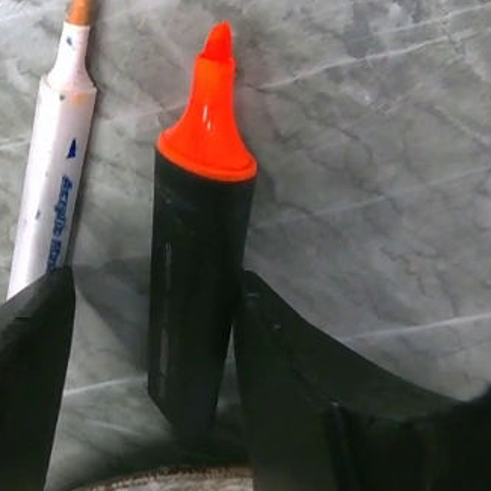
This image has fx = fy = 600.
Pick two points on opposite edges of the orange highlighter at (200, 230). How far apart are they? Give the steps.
True size ≈ 2.0 cm
Edge pixels: (153, 228), (245, 232)
Size in the image = √((245 - 153)² + (232 - 228)²) = 92 px
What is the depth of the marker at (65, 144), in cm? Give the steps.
True size ≈ 1.2 cm
Edge pixels: (30, 139), (86, 148)
Size in the image = √((86 - 30)² + (148 - 139)²) = 57 px
Distance = focal length × true size / size in the image = 600 × 1.2 / 57 = 12.6 cm
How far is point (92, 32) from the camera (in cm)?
12.9
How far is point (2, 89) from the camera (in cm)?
13.6
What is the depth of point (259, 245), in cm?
15.0
